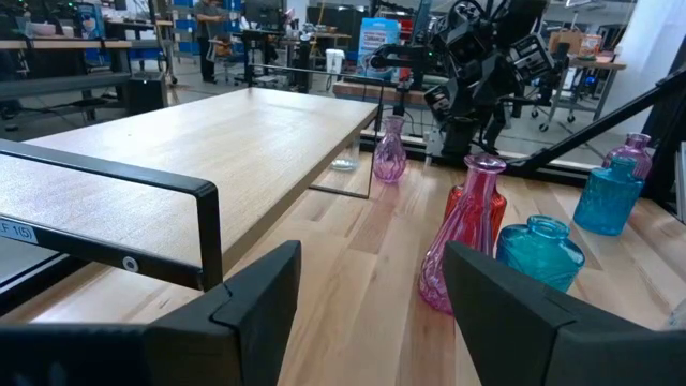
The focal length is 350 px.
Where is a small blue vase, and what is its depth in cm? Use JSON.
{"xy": [613, 188], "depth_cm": 48.8}
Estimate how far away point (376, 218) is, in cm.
49.2
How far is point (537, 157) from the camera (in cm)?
68.1
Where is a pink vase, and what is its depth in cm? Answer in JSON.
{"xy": [465, 228], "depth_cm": 30.0}
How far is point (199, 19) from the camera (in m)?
4.77
